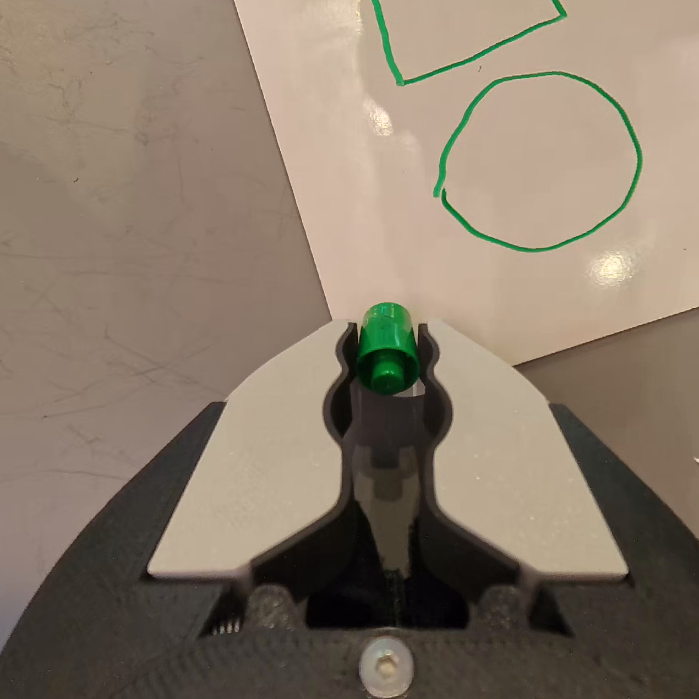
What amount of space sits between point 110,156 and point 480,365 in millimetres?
153

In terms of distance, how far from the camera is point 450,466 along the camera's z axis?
77mm

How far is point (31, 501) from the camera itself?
5.74 inches

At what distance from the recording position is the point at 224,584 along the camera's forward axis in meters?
0.062

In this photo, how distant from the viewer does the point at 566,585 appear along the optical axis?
2.27 inches

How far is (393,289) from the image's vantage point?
152 millimetres

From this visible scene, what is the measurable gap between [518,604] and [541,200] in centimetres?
14.0

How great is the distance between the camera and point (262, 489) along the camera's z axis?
75 mm

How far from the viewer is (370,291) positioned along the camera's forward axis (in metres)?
0.152

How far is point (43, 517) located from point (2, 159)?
0.414ft

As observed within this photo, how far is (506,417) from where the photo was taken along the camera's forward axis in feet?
0.284

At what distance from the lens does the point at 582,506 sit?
6.8cm

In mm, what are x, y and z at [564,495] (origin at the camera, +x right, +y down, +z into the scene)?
(36, 24, 70)

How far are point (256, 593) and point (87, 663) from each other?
2.0cm

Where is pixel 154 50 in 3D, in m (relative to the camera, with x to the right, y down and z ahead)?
(-0.071, -0.112, 0.179)

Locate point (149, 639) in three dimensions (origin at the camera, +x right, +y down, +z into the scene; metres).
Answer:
(-0.024, 0.036, 0.056)

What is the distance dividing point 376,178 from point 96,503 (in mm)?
141
